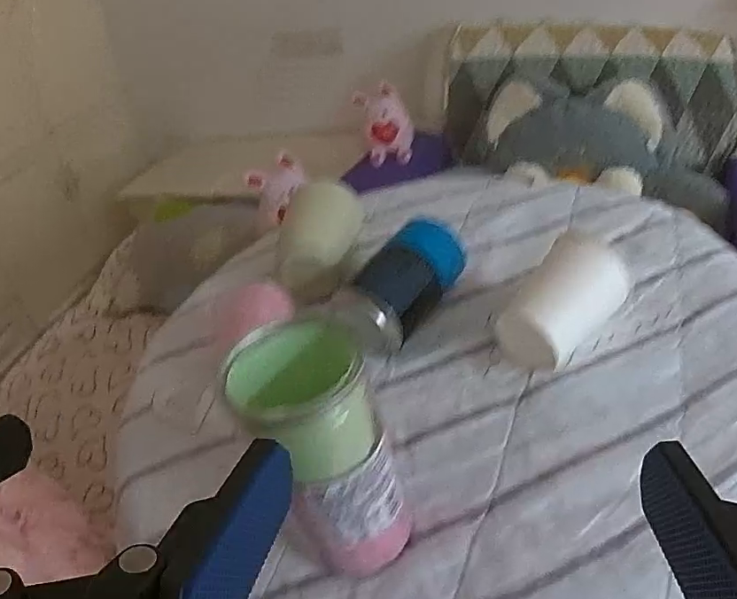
Question: From the camera's viewpoint, is the point at (137,121) closer in than the white paper cup at (562,303)? Answer "can't see it" if you can't see it.
Answer: no

Question: Locate the round table with one point. Answer "can't see it" if you can't see it.
Answer: (562,498)

Question: Checking: how far is the pale green cup at (320,231) from my camera right now? (Unit: cm) A rough figure will do. Answer "can't see it" if you can't see it.
Answer: about 48cm

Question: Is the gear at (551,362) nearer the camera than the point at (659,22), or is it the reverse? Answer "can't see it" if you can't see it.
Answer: can't see it

Question: does the point at (427,144) sit closer to the lens than the point at (4,263) does
Answer: yes

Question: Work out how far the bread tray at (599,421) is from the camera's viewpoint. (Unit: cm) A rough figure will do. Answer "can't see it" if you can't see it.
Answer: can't see it

